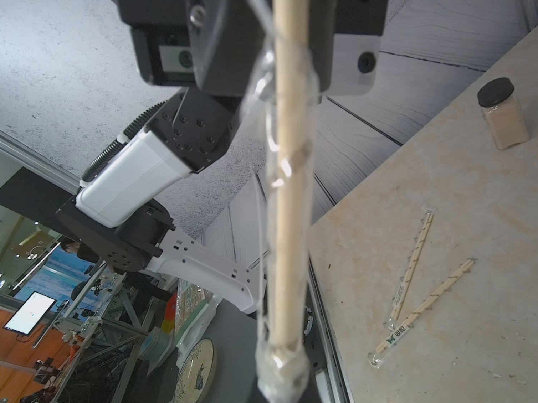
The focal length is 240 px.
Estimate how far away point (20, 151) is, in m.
0.54
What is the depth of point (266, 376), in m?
0.07
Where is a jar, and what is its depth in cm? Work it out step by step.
Position in the image: (499, 102)
Edges: (491, 81), (514, 144)
Size in pixels = sqrt((514 - 491)^2 + (144 - 81)^2) = 67 px
True size ≈ 10.5 cm
Distance = focal length * true size / size in pixels = 240 * 10.5 / 67 = 37.6 cm
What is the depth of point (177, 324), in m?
0.77
